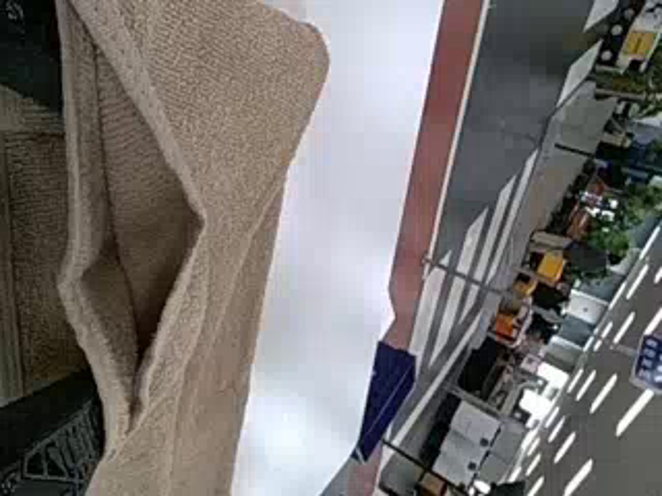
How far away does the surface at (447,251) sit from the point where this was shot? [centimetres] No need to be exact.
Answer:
432 centimetres
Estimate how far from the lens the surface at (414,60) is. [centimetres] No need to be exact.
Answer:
42 centimetres
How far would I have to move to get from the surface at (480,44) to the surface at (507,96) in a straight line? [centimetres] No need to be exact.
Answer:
109 centimetres
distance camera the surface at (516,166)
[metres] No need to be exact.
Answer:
5.30 metres
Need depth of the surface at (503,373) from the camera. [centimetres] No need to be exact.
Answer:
855 centimetres
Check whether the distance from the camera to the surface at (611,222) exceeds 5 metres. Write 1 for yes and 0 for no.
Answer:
1
